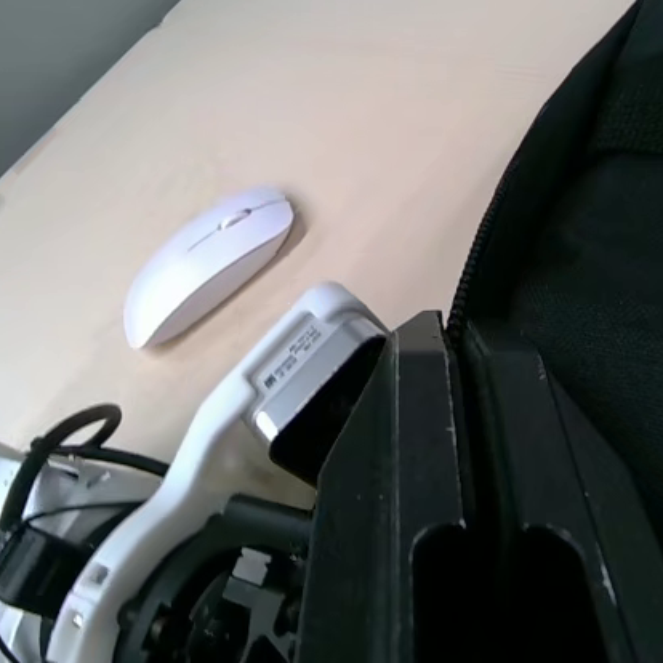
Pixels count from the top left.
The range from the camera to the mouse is 31.0 cm.
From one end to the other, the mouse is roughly 10.4 cm.
